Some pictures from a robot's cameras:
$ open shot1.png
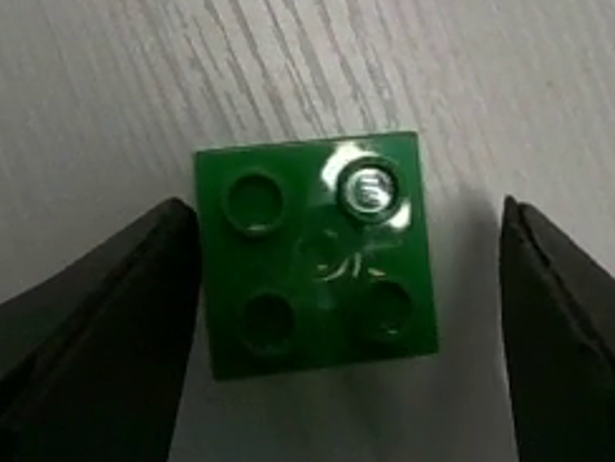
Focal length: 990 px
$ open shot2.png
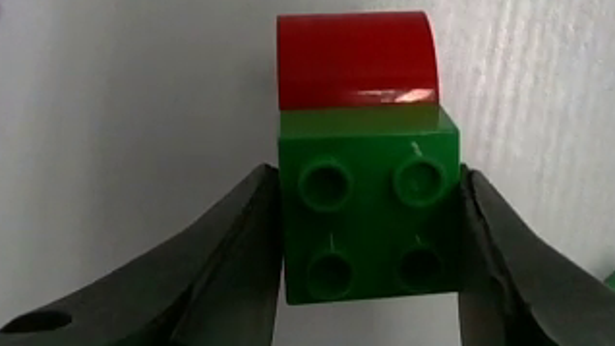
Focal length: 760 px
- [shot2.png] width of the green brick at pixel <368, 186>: 3.1 centimeters
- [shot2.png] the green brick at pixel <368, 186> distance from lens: 13.3 centimeters
